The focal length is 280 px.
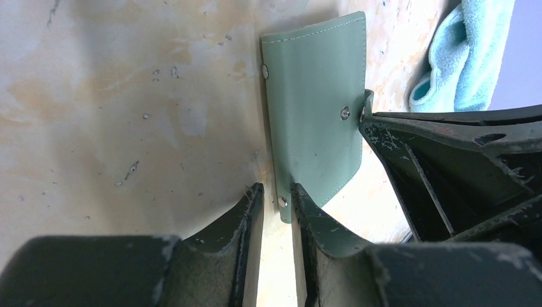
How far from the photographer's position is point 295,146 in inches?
5.68

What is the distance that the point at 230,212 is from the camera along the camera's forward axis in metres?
0.10

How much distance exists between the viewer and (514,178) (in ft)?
0.30

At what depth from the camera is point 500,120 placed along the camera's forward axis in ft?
0.36

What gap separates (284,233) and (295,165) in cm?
6.0

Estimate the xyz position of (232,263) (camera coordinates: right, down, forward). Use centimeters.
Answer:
(-1.3, 3.3, 8.2)

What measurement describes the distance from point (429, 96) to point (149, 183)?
260 mm

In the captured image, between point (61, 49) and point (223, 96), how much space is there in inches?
2.28

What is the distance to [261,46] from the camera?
12.8cm

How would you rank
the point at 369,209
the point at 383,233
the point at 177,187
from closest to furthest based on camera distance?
the point at 177,187 < the point at 369,209 < the point at 383,233

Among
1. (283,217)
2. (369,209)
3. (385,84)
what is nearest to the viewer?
(283,217)

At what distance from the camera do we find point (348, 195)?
0.24m

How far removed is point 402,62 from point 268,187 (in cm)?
18.1

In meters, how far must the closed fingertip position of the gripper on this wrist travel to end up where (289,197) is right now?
0.01

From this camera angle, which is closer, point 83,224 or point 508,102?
point 83,224

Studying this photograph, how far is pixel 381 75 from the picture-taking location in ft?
0.74

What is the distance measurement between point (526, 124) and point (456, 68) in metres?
0.23

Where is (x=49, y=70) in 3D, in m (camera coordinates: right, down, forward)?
(-0.064, -0.023, 0.077)

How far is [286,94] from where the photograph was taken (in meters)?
0.13

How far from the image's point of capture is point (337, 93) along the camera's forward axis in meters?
0.15

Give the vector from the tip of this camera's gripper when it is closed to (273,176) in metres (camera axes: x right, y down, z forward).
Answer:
(-0.001, -0.006, 0.011)

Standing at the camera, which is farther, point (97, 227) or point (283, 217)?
point (283, 217)

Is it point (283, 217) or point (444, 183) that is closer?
point (444, 183)

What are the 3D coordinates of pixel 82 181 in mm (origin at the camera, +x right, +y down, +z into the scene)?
(-64, 9, 90)

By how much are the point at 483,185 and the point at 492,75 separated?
32.3 cm

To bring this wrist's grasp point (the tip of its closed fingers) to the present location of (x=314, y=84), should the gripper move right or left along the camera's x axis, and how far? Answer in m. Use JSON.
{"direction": "right", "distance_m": 0.020}

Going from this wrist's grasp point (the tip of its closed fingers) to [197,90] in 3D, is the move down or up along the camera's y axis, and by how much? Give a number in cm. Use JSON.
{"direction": "up", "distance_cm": 4.5}
